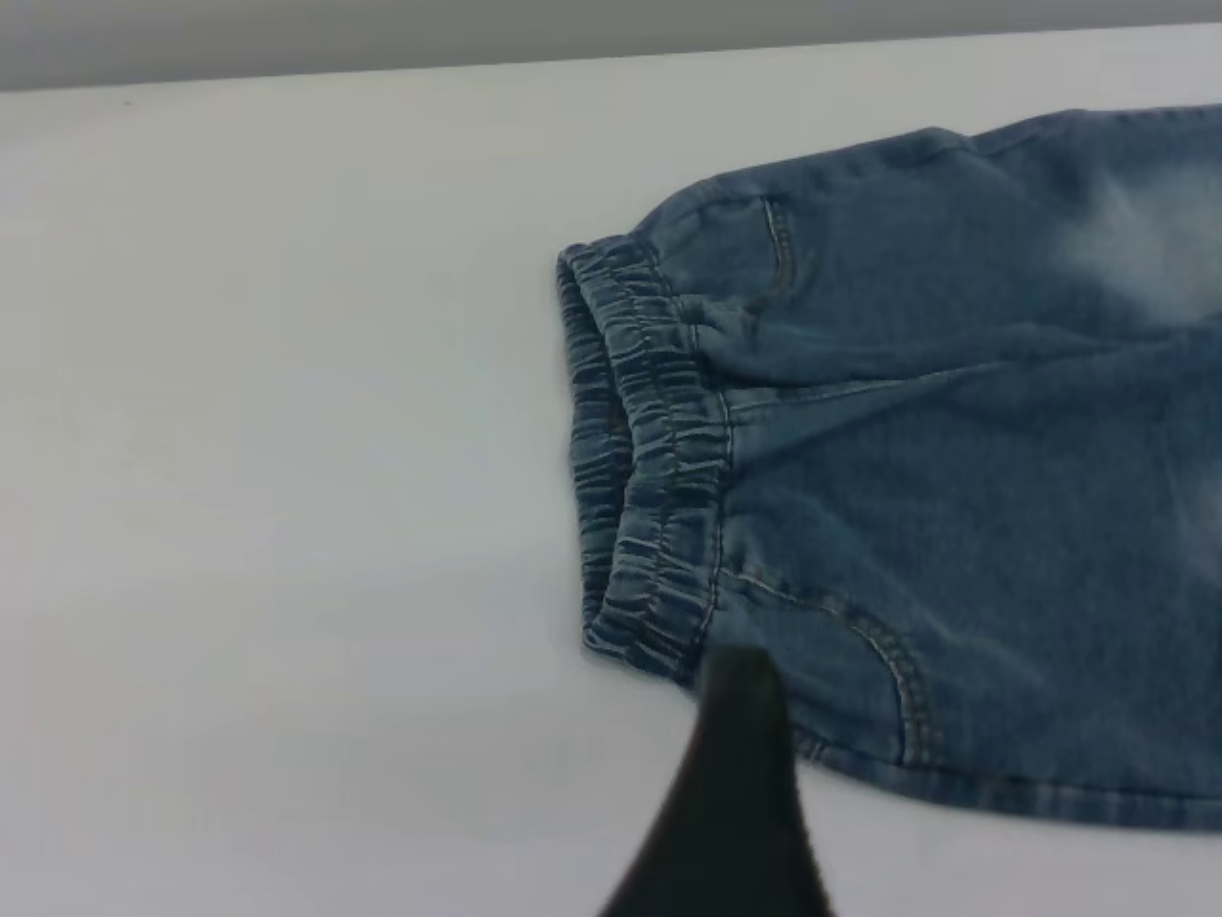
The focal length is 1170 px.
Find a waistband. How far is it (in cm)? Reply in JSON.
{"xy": [650, 480], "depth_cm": 49.3}
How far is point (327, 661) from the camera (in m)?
0.468
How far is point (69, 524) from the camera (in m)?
0.505
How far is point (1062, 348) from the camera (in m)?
0.558
